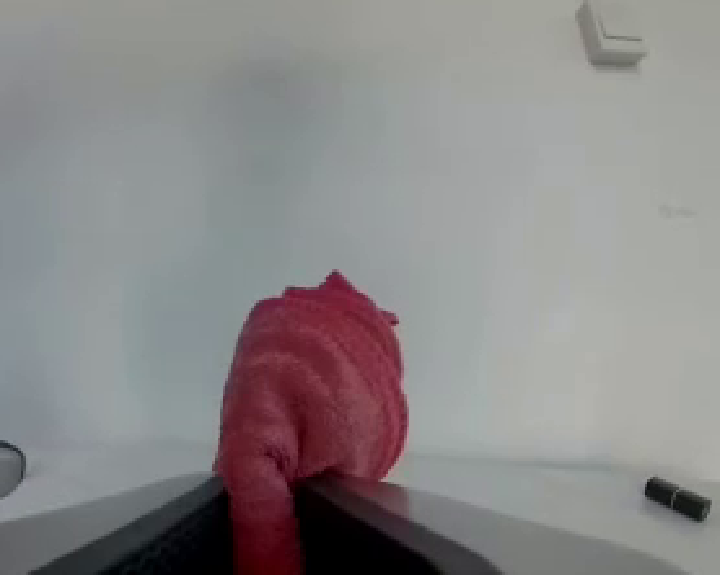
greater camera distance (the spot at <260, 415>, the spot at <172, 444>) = The spot at <172, 444>
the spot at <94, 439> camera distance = 0.541 metres
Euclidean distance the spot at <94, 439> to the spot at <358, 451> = 0.656 metres
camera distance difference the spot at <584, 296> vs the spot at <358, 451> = 0.401 metres
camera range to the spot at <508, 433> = 0.516 metres
